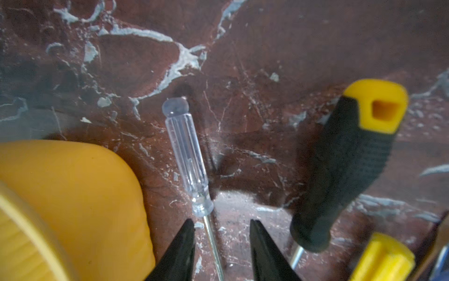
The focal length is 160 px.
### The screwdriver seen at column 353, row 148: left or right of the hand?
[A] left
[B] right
B

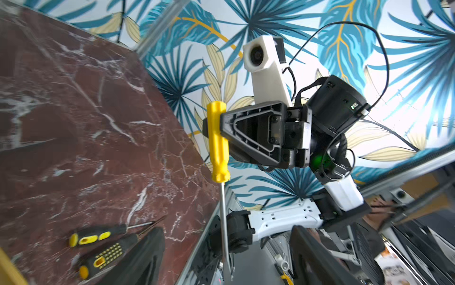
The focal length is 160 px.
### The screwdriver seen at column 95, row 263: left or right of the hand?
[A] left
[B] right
A

